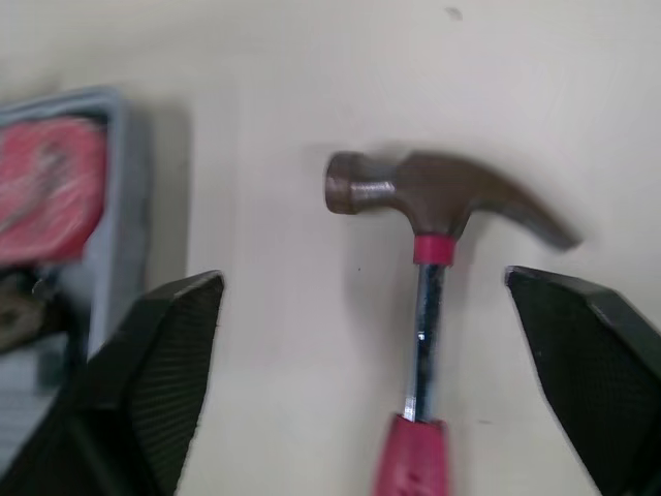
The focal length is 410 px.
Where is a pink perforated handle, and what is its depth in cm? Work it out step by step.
Pixel: (414, 459)
Opposite edges: (382, 455), (446, 455)
Apparent span = 446 − 382 = 64 px
Actual span ≈ 1.8 cm
Distance = focal length × actual span / apparent span = 410 × 1.8 / 64 = 11.5 cm
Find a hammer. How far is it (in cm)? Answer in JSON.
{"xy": [437, 190], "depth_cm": 11.8}
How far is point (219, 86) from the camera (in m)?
0.155
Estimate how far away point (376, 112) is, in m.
0.136
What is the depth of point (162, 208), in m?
0.153
